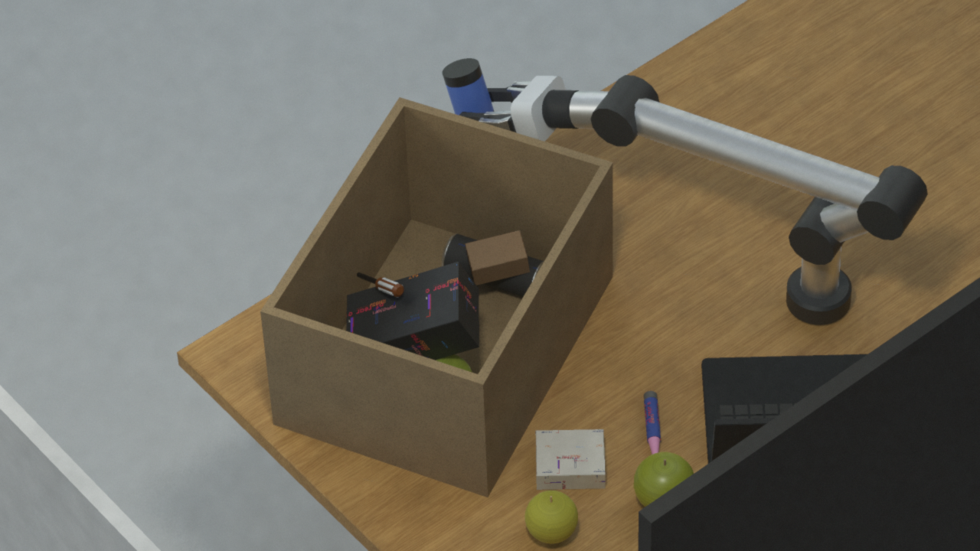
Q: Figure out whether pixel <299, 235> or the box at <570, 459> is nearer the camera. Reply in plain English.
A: Comparing how far the box at <570, 459> and pixel <299, 235> are from the camera, the nearer is the box at <570, 459>.
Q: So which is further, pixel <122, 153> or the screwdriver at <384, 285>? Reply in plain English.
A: Of pixel <122, 153> and the screwdriver at <384, 285>, the camera is farther from pixel <122, 153>.
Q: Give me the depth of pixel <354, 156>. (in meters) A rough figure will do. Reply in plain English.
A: Pixel <354, 156> lies at roughly 5.6 meters from the camera.
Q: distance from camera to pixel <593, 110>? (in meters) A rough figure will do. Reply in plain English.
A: Judging by eye, pixel <593, 110> is 4.5 meters from the camera.
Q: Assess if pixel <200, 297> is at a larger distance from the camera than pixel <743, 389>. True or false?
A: true
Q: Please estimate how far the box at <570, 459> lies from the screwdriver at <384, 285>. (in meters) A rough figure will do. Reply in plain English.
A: Measured point to point, the box at <570, 459> and the screwdriver at <384, 285> are 0.3 meters apart.
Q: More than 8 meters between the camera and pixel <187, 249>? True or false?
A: false
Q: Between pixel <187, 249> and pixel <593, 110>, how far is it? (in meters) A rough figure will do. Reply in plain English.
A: distance from pixel <593, 110> to pixel <187, 249> is roughly 1.2 meters
